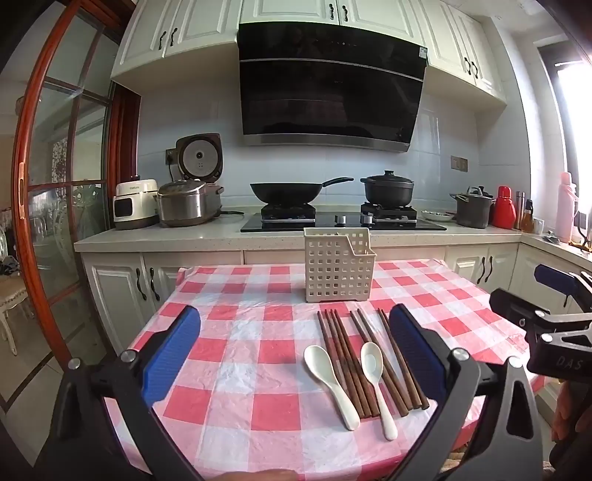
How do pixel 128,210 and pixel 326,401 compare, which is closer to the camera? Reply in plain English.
pixel 326,401
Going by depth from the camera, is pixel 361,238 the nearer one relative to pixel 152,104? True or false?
true
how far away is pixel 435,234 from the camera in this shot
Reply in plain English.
Close to 28 inches.
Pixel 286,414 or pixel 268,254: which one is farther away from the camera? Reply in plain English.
That would be pixel 268,254.
